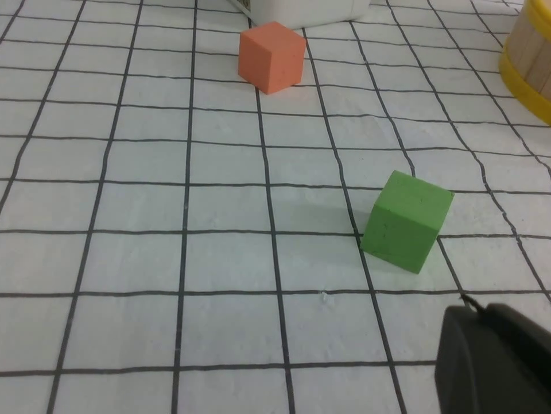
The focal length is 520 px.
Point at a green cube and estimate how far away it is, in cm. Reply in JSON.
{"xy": [413, 202], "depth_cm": 26.6}
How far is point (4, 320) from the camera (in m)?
0.229
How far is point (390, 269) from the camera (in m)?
0.275
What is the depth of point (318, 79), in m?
0.410
